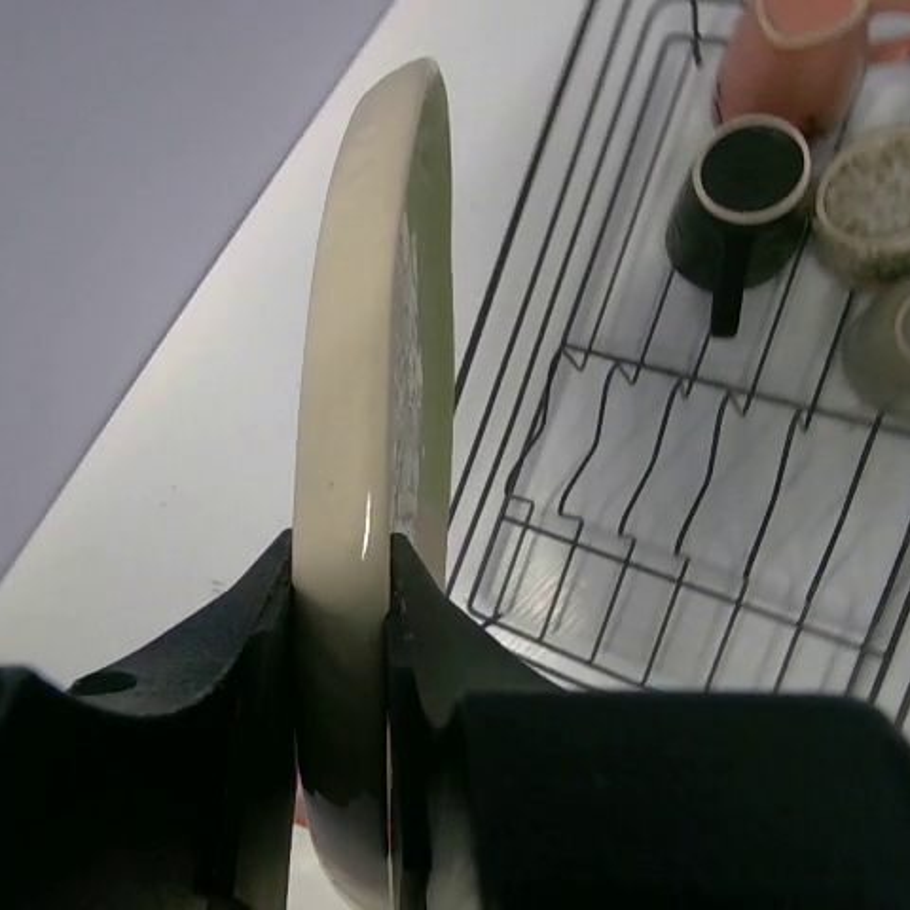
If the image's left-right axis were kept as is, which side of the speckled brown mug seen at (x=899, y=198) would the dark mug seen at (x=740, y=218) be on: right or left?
Left.
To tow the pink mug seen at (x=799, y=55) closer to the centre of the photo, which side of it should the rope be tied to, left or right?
Left.
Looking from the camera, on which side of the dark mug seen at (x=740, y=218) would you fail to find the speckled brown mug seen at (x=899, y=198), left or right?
Left.
